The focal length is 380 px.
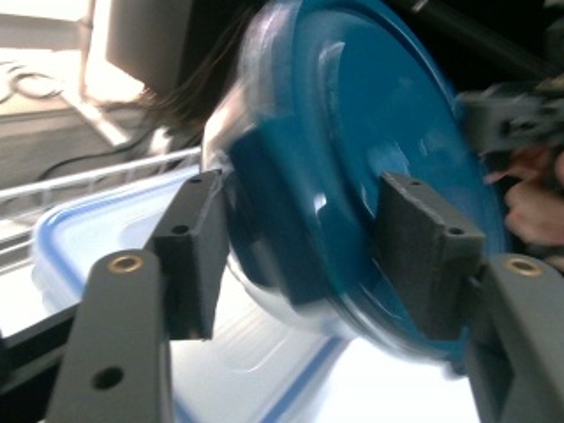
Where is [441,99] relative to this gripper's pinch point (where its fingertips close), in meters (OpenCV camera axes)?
(0.075, -0.060, 0.088)

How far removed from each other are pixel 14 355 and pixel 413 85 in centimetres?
18.6

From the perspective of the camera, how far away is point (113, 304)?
2.56 inches

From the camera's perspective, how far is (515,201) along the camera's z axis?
0.245 meters

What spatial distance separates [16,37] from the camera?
5.018ft

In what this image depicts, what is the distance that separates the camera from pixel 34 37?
62.71 inches

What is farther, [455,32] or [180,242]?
[455,32]

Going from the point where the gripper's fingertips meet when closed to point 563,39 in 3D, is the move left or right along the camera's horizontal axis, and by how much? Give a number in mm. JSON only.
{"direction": "right", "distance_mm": 163}

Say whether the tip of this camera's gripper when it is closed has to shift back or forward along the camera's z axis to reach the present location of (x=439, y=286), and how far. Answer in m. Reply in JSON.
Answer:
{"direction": "back", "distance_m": 0.031}

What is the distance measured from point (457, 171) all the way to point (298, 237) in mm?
130

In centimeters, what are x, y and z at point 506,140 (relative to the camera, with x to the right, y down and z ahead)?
(10.9, -3.4, 18.5)

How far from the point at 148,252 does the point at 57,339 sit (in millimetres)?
23

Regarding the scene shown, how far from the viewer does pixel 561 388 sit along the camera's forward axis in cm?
4.8

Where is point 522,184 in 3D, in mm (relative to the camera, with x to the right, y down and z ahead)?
(152, -17, 242)

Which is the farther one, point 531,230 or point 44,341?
point 531,230

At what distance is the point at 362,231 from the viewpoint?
0.118m

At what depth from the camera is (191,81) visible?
5.797 ft

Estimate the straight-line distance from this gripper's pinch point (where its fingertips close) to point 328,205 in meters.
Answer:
0.007

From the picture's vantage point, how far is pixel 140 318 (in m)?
0.062

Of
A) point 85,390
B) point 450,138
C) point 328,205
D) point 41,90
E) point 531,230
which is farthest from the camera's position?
point 41,90

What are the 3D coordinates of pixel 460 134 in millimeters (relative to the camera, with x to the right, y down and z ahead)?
(95, -41, 205)

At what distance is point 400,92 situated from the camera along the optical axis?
0.591 ft

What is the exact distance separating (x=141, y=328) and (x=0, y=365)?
22 mm

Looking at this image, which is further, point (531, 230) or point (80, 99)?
point (80, 99)

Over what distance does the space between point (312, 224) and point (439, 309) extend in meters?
0.037

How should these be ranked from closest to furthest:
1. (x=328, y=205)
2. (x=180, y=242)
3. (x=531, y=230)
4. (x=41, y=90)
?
(x=180, y=242) < (x=328, y=205) < (x=531, y=230) < (x=41, y=90)

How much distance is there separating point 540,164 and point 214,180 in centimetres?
21.5
